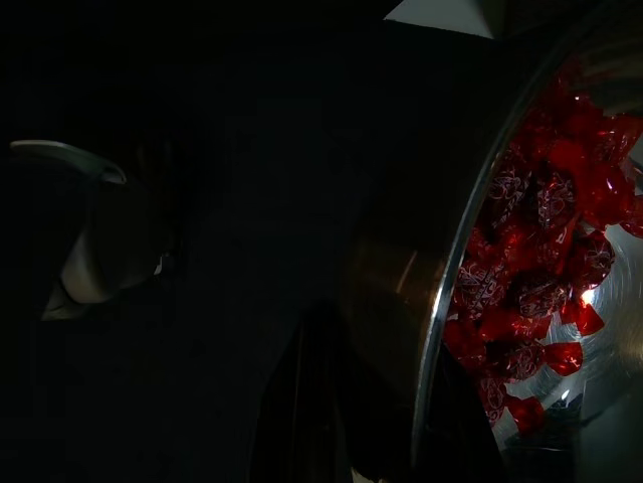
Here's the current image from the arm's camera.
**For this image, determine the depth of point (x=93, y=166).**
Approximately 21.9 centimeters

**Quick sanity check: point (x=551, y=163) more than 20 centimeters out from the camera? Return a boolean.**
False

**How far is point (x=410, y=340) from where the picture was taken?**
Approximately 6.7 centimeters

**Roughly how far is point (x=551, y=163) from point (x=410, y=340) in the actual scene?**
Approximately 10.6 centimeters

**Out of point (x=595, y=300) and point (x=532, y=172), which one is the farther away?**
Point (x=595, y=300)

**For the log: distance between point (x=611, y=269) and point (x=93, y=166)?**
Approximately 25.3 centimeters

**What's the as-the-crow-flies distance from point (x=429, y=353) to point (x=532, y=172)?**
Approximately 9.8 centimeters

